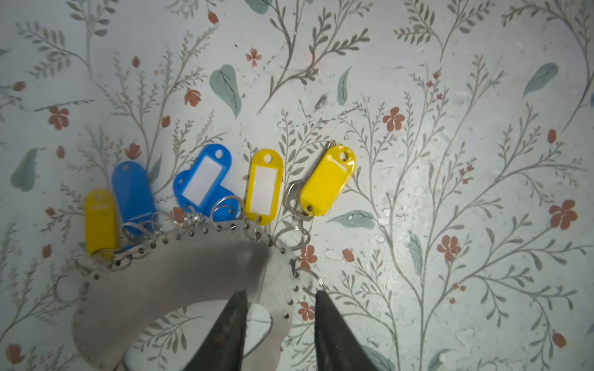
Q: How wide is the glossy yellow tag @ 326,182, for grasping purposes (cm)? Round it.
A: Around 2 cm.
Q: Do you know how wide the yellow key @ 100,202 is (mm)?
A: Around 22 mm.
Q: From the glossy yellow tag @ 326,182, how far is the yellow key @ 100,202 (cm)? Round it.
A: Around 16 cm.
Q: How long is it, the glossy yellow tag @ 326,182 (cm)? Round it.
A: Around 5 cm.
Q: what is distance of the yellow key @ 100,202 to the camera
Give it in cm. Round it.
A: Around 15 cm.
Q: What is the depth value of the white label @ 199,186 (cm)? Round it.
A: Around 15 cm.
